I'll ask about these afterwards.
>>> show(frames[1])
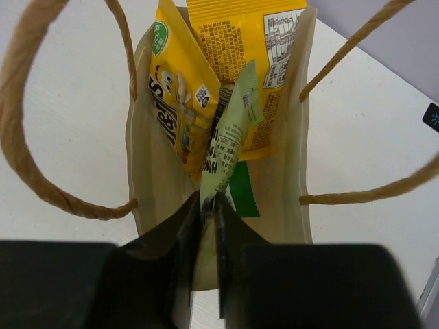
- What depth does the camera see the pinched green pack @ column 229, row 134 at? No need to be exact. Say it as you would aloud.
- Thirteen centimetres.
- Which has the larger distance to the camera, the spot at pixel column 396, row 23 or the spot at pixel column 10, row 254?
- The spot at pixel column 396, row 23.
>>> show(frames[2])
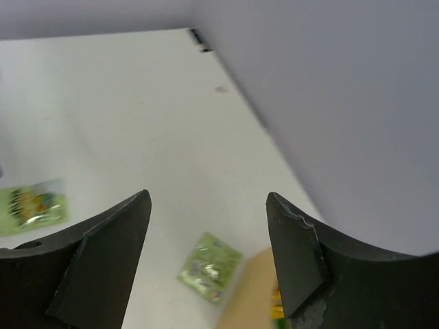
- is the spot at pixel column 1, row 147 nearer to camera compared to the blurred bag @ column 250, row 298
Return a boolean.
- False
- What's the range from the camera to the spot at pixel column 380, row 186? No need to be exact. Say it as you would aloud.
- Fifty-two centimetres.
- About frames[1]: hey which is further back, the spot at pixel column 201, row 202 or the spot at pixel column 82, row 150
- The spot at pixel column 82, row 150.
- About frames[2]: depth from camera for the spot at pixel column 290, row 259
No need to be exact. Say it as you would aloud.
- Ten centimetres.
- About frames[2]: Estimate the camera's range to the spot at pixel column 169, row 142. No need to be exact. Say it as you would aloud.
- Sixty-four centimetres.
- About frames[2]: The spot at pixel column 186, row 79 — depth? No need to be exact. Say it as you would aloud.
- Seventy-five centimetres.
